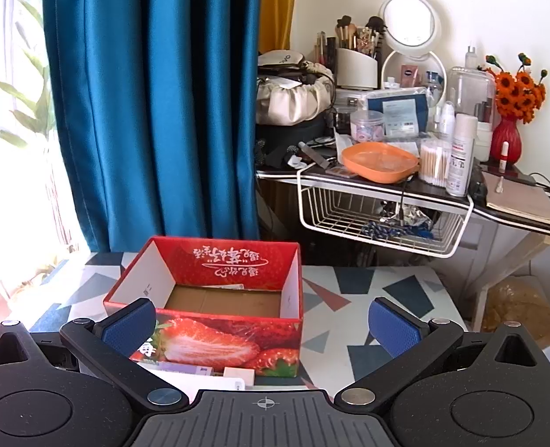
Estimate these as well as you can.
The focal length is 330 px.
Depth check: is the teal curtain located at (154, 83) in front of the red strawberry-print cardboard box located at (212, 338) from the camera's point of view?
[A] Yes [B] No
B
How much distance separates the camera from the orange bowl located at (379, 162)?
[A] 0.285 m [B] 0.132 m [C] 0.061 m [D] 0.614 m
D
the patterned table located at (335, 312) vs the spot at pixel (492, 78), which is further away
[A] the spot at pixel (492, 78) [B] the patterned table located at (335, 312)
A
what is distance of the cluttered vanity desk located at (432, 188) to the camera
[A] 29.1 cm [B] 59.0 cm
B
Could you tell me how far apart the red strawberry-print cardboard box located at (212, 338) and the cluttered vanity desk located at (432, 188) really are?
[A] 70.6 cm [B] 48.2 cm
B
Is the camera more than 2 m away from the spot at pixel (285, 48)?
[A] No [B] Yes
A
